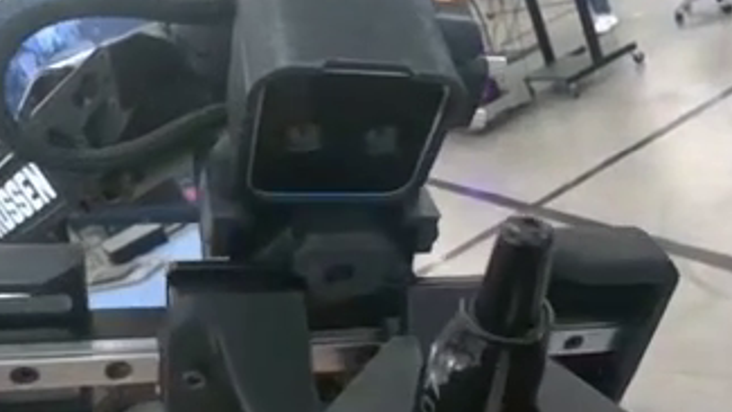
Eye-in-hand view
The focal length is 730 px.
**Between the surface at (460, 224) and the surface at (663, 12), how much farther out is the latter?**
around 1.96 meters

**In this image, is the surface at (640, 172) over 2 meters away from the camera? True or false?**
true

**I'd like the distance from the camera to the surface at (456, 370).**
around 0.08 meters

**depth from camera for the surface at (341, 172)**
around 0.18 meters

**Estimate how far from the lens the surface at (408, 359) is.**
around 0.10 meters

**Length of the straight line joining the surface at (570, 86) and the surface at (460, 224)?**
around 1.70 meters

